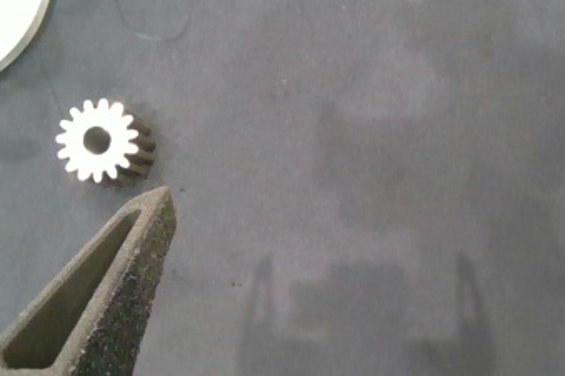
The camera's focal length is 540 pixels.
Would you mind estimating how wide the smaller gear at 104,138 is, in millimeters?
47 mm or so.

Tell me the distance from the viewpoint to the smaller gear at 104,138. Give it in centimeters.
Estimated at 28.1 cm.

